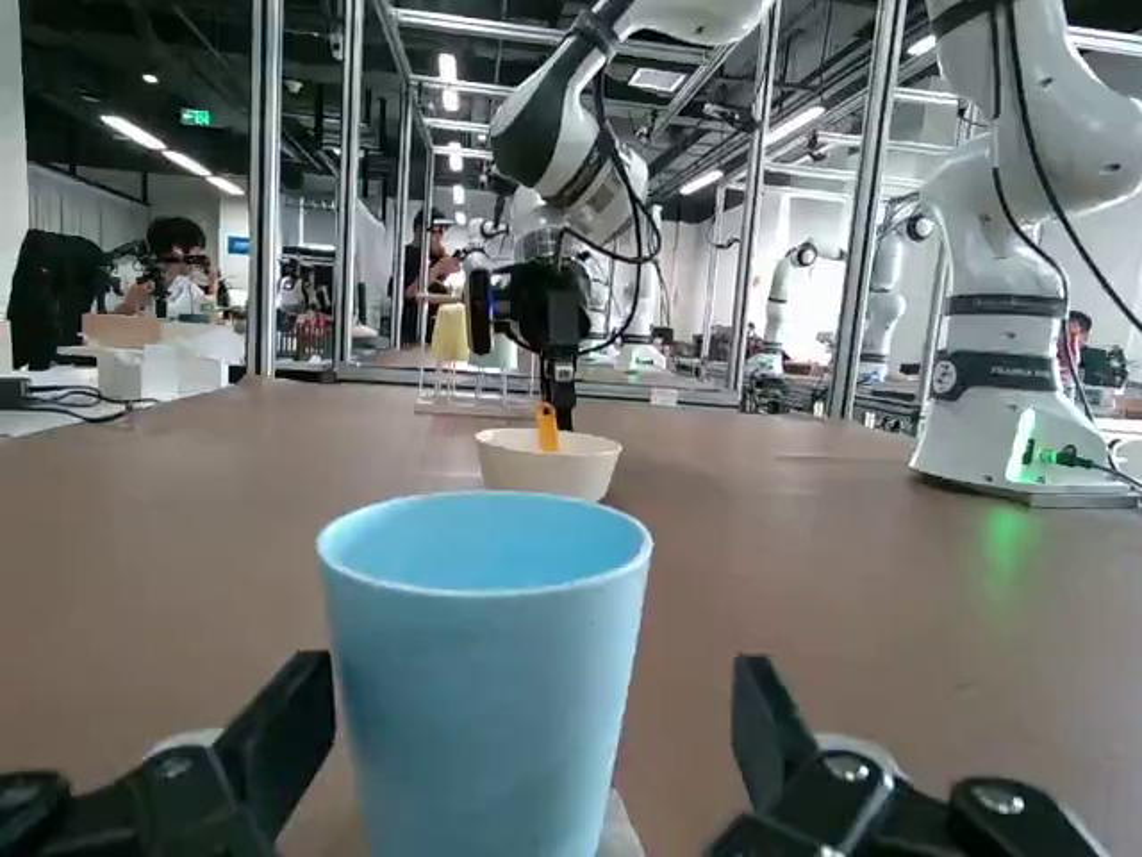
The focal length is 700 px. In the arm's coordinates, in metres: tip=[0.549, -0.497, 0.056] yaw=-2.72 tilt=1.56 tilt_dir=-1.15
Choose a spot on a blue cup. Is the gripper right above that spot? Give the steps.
Blue cup: pixel (486, 659)
Going straight down, the gripper lands: below the image
Error right in the image ≈ -0.008 m
Error up in the image ≈ -0.029 m (measured parallel to the ground, though from here the point appears above the landing spot)
Image right, in the arm's axes = (cos(yaw), sin(yaw)) = (cos(-2.72), sin(-2.72)) = (-0.912, -0.409)
Image up, in the arm's axes = (-sin(yaw), cos(yaw)) = (0.409, -0.912)
Move = error right · image right + error up · image up = -0.008 · (-0.912, -0.409) + (-0.029) · (0.409, -0.912) = (-0.005, 0.030) m
Target = tip + move = (0.549, -0.497) + (-0.005, 0.030) = (0.544, -0.467) m
Length of the move = √((-0.005)² + 0.030²) = 0.030 m
Lined up (within 0.02 m)? 0.030 ≥ 0.02, so no
